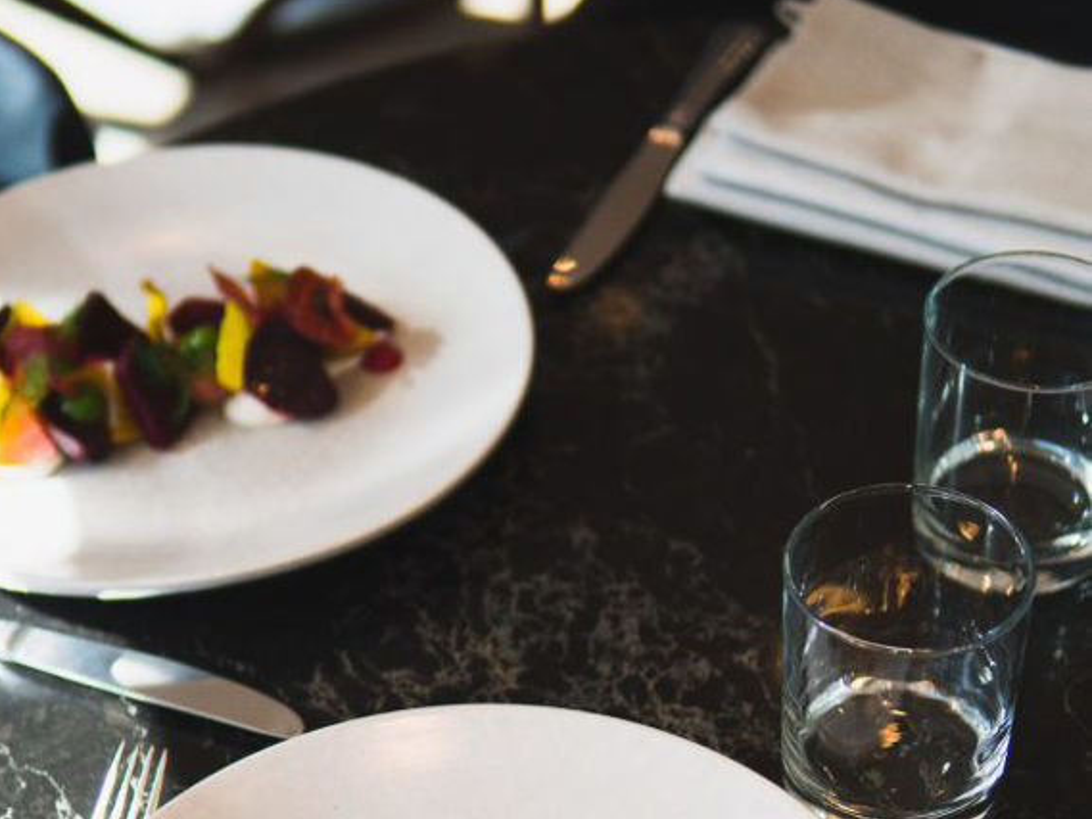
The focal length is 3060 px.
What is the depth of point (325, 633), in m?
1.025
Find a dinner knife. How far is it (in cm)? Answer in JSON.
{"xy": [657, 156], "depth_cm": 120.7}
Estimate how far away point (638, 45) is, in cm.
128.3
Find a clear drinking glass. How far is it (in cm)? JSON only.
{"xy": [901, 664], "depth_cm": 94.6}
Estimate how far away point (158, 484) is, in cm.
106.5
